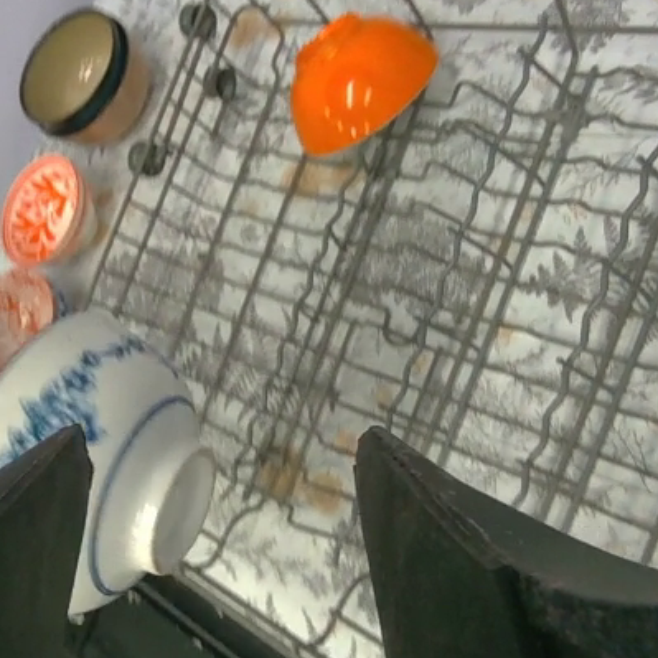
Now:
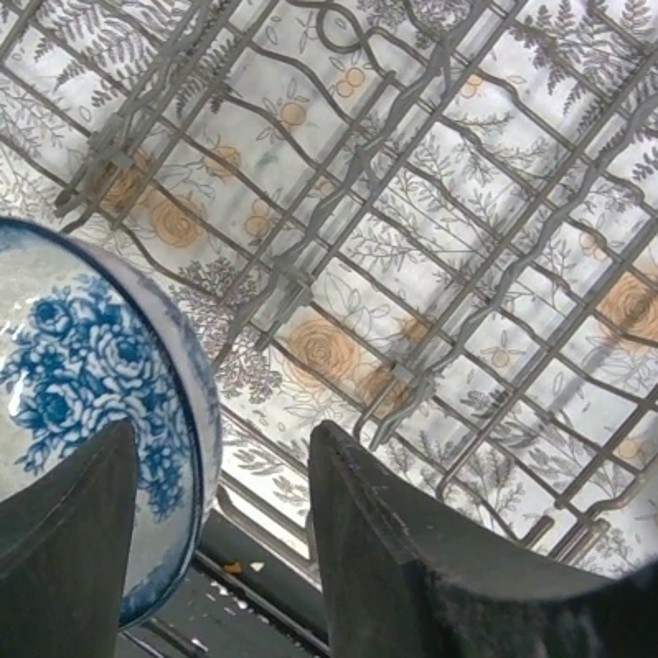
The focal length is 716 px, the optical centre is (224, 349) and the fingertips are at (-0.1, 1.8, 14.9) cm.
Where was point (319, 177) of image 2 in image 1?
[409, 435]
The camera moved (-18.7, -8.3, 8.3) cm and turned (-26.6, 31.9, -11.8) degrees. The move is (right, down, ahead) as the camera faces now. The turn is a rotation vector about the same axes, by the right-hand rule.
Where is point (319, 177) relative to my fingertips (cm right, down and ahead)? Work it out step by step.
Match in image 1: (409, 435)
Lens distortion: small
Corrected for the turn = (409, 435) rotated by (26.6, -31.9, 11.8) degrees = (8, 78)
Disparity in x = 8 - 319 = -311 px
Pixels from centre = 8 - 224 = -216 px
Depth = (focal length × move right - pixels from centre × move ahead) / disparity = (716 × (-18.7) - (-216) × 8.3) / (-311) = (-13389.2 - (-1792.8)) / (-311) = -11596.4 / (-311) = 37.3 cm
Right of the camera = (x - centre x) × depth / focal length = (319 - 224) × 37.3 / 716 = 4.9 cm
Down from the camera = (y - centre y) × depth / focal length = (177 - 349) × 37.3 / 716 = -9.0 cm
From the fingertips = (right, down, depth) - fingertips = (4.9, -9.0, 37.3) - (-0.1, 1.8, 14.9) = (5.0, -10.8, 22.4) cm
Between the fingers? no
